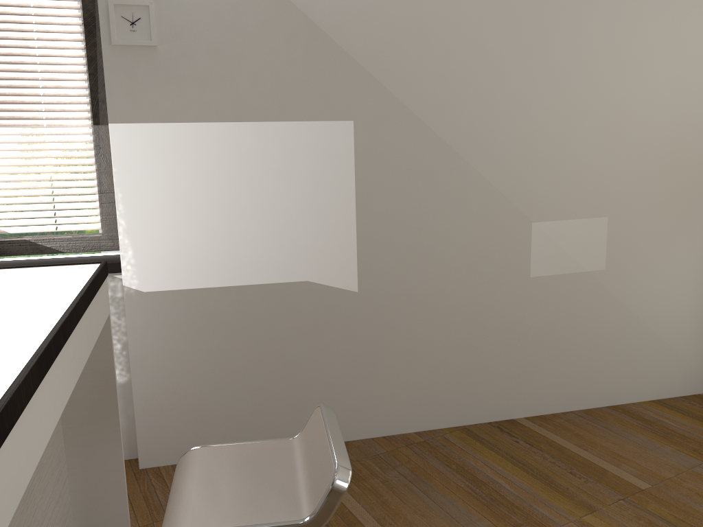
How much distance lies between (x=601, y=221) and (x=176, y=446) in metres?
2.53

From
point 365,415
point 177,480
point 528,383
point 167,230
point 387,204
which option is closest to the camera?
point 177,480

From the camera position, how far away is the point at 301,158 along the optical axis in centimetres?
287

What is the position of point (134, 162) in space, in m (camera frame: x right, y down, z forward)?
(-0.96, -0.44, 2.69)

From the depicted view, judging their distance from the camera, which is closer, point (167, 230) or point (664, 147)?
point (167, 230)

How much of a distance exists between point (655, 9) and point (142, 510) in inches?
138

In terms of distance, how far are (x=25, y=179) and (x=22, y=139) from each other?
18 centimetres

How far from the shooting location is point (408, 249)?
309 cm

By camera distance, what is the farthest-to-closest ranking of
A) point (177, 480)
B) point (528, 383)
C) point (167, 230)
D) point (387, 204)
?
1. point (528, 383)
2. point (387, 204)
3. point (167, 230)
4. point (177, 480)

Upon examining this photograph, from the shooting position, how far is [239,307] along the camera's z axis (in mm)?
2933

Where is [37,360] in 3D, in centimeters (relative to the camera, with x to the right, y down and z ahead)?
(-64, 20, 124)

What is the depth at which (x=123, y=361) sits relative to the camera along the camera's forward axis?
296 centimetres

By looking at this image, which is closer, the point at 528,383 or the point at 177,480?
the point at 177,480

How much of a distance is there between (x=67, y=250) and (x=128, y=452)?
1.05 metres

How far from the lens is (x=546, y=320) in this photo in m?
3.38

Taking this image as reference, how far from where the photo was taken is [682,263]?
353 centimetres

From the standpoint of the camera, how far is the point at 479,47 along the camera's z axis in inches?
117

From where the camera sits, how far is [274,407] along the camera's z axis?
308cm

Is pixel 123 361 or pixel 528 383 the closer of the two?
pixel 123 361

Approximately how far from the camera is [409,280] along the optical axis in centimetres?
313

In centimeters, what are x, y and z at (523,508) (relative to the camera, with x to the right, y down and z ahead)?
(74, 106, 262)

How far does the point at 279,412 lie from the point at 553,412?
1591 mm

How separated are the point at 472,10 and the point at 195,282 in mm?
1858
